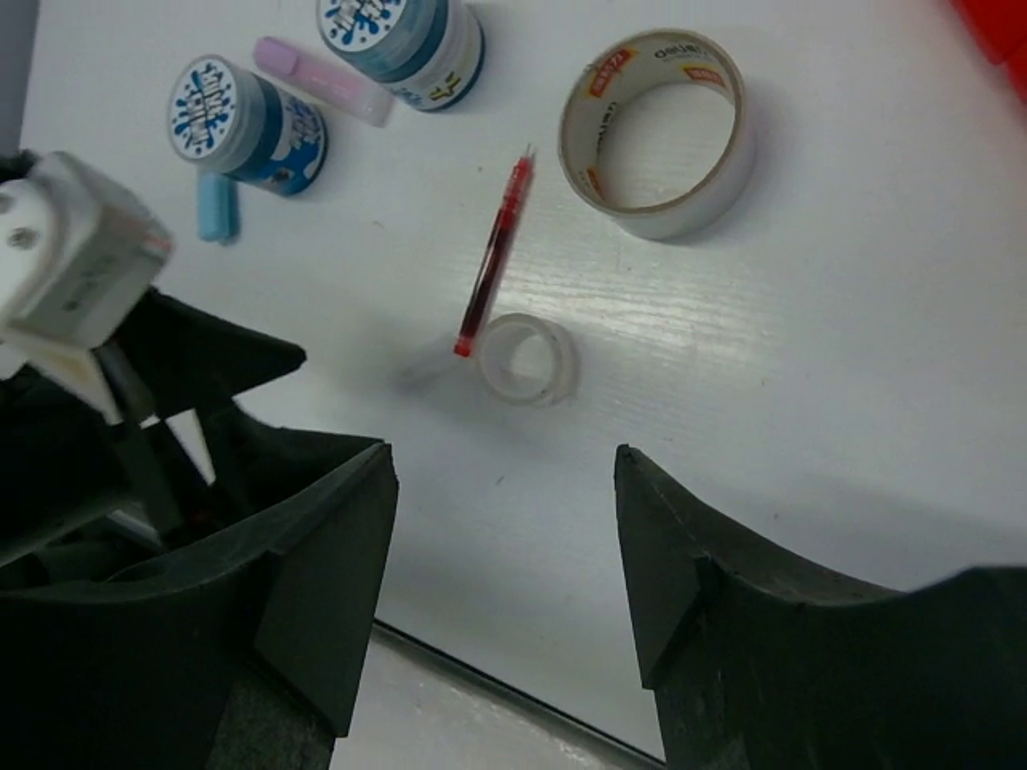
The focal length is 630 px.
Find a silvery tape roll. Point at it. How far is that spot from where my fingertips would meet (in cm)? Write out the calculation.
Where the fingertips would meet: pixel (502, 461), depth ≈ 14.9 cm
Silvery tape roll: pixel (658, 56), depth ≈ 29.0 cm
Forward = object depth - fingertip depth = 29.0 - 14.9 = 14.1 cm
Right of the fingertips ≈ 6.7 cm
Down from the fingertips ≈ -16.9 cm
Total distance = sqrt(forward^2 + right^2 + down^2) = sqrt(14.1^2 + 6.7^2 + (-16.9)^2) = 23.0 cm
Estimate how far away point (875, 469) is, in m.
0.274
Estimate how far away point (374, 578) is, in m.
0.129
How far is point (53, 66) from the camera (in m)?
0.552
